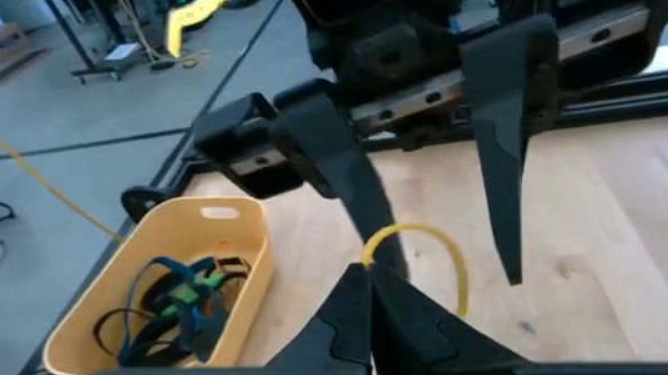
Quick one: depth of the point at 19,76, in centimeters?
I'd say 482.6 cm.

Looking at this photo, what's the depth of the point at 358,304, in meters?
Around 0.078 m.

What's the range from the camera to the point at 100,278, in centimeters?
It's 36.2 cm away.

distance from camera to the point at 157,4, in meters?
The point at 157,4 sits about 4.228 m away.

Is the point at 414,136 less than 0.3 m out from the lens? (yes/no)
yes

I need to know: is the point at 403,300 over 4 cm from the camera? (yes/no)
yes

